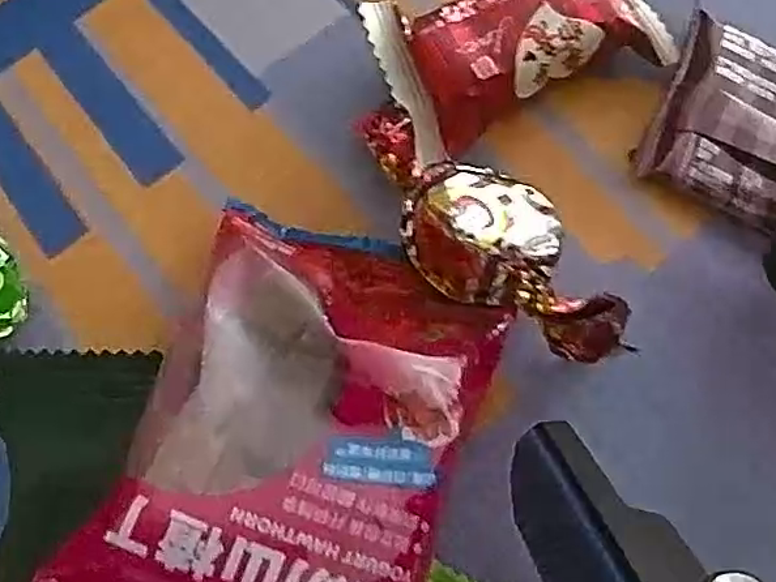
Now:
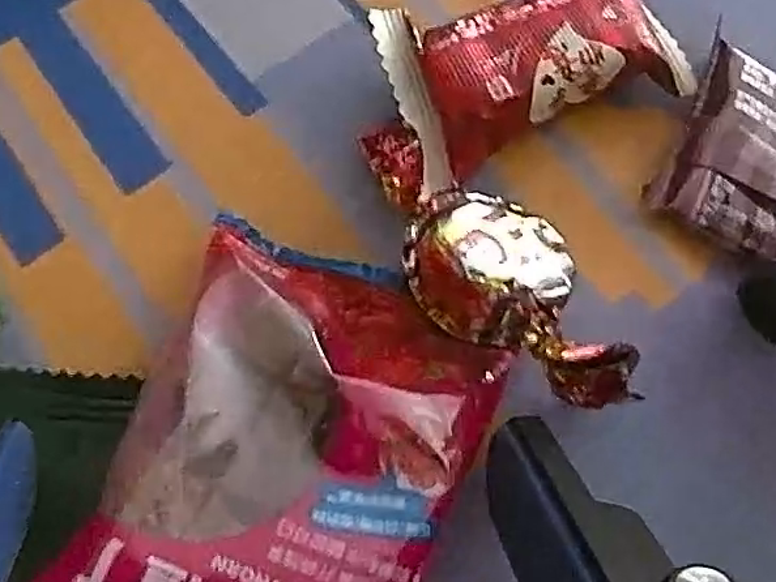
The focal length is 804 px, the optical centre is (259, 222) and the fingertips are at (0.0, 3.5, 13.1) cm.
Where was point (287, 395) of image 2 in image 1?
[297, 361]
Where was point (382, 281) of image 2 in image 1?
[382, 252]
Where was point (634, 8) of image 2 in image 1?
out of view
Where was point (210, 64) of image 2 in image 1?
[218, 64]
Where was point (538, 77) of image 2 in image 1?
[521, 55]
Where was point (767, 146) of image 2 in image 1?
[750, 108]
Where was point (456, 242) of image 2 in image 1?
[446, 207]
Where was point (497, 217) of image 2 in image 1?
[485, 184]
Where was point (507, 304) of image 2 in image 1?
[497, 263]
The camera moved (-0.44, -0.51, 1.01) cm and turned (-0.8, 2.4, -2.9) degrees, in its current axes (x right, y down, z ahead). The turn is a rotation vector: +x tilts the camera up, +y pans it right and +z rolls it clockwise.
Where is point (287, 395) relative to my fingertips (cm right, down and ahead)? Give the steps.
In image 1: (297, 361)
Lens distortion: small
Corrected for the turn = (297, 361) rotated by (0.8, -2.4, 2.9) degrees = (256, 350)
Disparity in y = 350 − 395 = -45 px
Pixels from centre = 350 − 222 = 128 px
Depth = (focal length × move down − pixels from centre × move ahead) / disparity = (804 × (-0.51) − 128 × 1.01) / (-45) = (-410.04 − 129.28) / (-45) = -539.32 / (-45) = 12.0 cm
Right of the camera = (x − centre x) × depth / focal length = (287 − 259) × 12.0 / 804 = 0.4 cm
Down from the camera = (y − centre y) × depth / focal length = (395 − 222) × 12.0 / 804 = 2.6 cm
Offset = (right, down, depth) − fingertips = (0.4, 2.6, 12.0) − (0.0, 3.5, 13.1) = (0.4, -0.9, -1.1) cm
Is that point where the fingertips would close? maybe
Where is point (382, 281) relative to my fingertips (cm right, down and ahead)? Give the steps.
In image 1: (382, 252)
Lens distortion: small
Corrected for the turn = (382, 252) rotated by (0.8, -2.4, 2.9) degrees = (346, 246)
Disparity in x = 346 − 382 = -36 px
Pixels from centre = 346 − 259 = 87 px
Depth = (focal length × move right − pixels from centre × move ahead) / disparity = (804 × (-0.44) − 87 × 1.01) / (-36) = (-353.76 − 87.87) / (-36) = -441.63 / (-36) = 12.3 cm
Right of the camera = (x − centre x) × depth / focal length = (382 − 259) × 12.3 / 804 = 1.9 cm
Down from the camera = (y − centre y) × depth / focal length = (281 − 222) × 12.3 / 804 = 0.9 cm
Offset = (right, down, depth) − fingertips = (1.9, 0.9, 12.3) − (0.0, 3.5, 13.1) = (1.9, -2.6, -0.8) cm
Is that point where the fingertips would close? no
